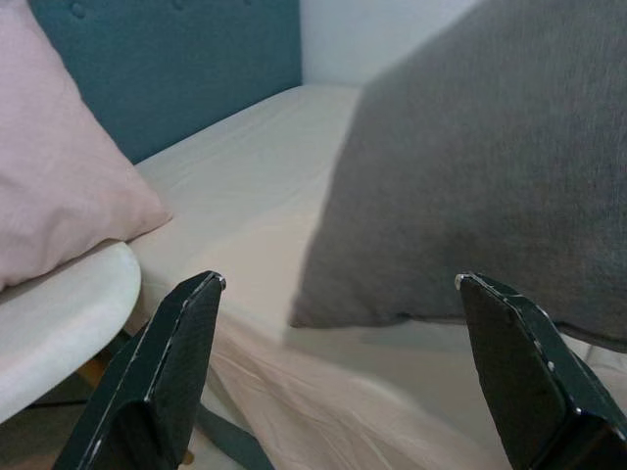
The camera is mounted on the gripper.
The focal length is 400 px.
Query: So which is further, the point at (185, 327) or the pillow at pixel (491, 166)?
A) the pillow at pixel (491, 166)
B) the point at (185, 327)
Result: A)
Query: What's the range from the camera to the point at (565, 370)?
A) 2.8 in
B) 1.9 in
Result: A)
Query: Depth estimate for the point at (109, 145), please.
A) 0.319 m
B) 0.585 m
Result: B)
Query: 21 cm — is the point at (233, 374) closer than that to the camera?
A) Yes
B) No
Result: B)
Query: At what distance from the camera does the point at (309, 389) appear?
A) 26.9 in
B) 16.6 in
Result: B)
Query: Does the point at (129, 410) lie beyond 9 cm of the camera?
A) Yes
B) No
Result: B)
